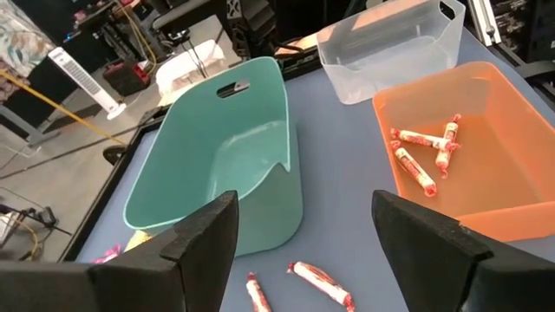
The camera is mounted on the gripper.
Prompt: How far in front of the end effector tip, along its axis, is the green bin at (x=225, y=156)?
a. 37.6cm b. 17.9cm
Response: a. 37.6cm

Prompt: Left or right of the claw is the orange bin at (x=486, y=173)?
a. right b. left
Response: a. right

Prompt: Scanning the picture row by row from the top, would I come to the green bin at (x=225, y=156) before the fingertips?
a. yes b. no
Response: a. yes

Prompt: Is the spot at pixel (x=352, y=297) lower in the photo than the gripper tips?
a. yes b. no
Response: a. yes

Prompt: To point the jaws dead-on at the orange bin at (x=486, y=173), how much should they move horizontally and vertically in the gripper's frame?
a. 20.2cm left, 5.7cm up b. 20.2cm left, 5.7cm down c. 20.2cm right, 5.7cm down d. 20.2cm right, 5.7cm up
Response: c. 20.2cm right, 5.7cm down

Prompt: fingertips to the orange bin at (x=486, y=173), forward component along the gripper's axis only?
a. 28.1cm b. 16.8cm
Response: b. 16.8cm

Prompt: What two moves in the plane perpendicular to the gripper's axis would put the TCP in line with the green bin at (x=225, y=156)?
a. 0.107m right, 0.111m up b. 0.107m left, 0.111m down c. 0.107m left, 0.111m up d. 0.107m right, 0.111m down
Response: b. 0.107m left, 0.111m down

